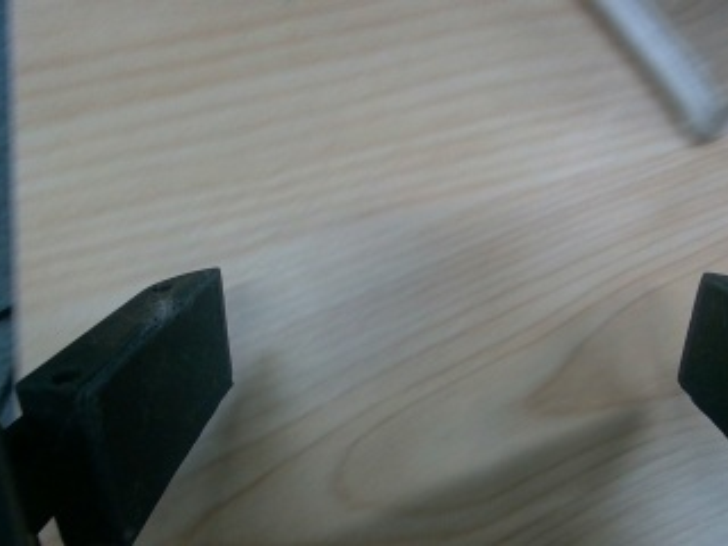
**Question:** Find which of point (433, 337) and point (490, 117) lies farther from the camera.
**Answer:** Point (490, 117)

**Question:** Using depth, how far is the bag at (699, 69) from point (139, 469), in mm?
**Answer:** ~184 millimetres

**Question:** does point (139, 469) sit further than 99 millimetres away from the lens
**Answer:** No

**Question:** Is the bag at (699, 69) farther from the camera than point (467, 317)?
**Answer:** Yes

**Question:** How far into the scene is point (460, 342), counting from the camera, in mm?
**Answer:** ~114 millimetres

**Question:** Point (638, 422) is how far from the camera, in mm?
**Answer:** ~103 millimetres

